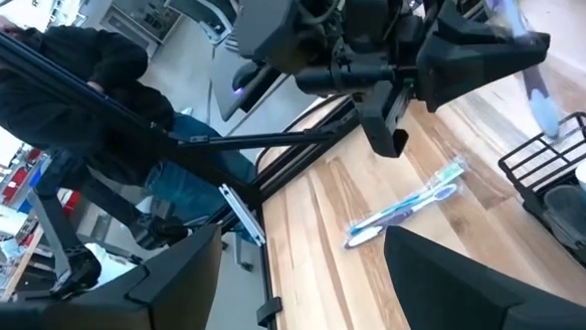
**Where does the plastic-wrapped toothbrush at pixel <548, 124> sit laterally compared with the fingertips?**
Right: 0.185 m

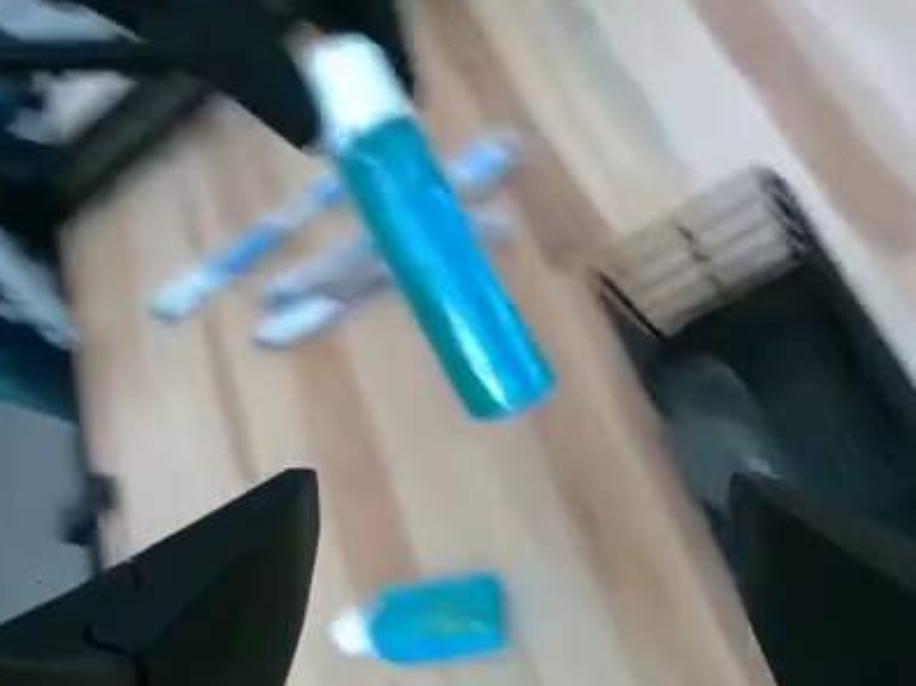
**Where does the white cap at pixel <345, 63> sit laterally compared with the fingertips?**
Left: 0.034 m

